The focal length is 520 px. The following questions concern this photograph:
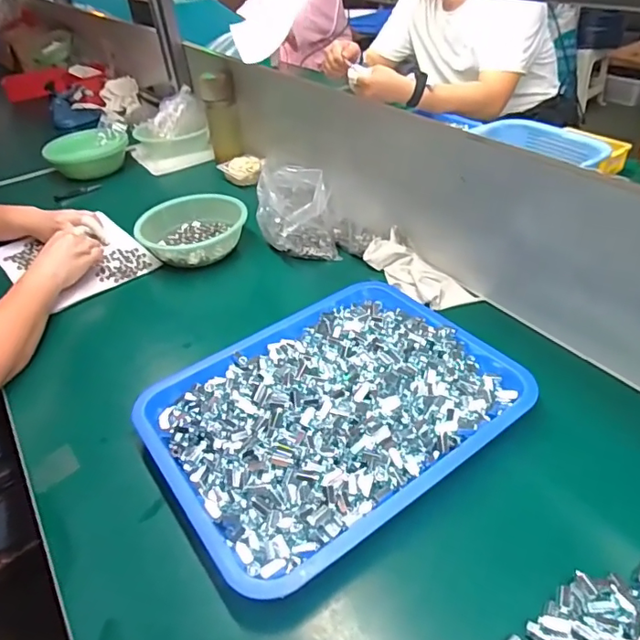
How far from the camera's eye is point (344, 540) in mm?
461

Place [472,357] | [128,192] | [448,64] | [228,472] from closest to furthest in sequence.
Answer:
[228,472], [472,357], [128,192], [448,64]

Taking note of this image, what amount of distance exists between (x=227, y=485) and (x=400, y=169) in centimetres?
53.0

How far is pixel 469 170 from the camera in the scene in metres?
0.681

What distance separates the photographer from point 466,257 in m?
0.755

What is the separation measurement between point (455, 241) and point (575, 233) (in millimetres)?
192

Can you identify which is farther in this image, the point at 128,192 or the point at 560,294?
the point at 128,192

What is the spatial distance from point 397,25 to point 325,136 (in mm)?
796

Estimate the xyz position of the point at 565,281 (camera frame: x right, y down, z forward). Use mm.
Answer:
(295, -47, 628)

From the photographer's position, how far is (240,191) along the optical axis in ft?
3.676

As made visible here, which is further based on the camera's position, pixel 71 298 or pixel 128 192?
pixel 128 192

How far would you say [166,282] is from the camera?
2.863 feet

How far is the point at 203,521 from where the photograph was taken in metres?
0.482

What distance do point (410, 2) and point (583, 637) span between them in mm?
1539

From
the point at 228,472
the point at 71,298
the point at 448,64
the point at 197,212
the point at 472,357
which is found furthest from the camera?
the point at 448,64

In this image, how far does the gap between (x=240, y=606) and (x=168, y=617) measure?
0.063 meters

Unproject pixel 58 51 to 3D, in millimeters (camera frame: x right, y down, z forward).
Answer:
(-958, -981, 1912)

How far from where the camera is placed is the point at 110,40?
1703 millimetres

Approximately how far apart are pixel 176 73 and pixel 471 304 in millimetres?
979

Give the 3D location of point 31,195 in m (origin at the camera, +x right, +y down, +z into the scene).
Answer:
(-0.685, -0.296, 1.240)

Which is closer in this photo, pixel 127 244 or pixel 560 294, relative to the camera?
pixel 560 294

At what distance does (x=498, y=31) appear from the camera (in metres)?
1.298

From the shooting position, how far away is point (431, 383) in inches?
22.89
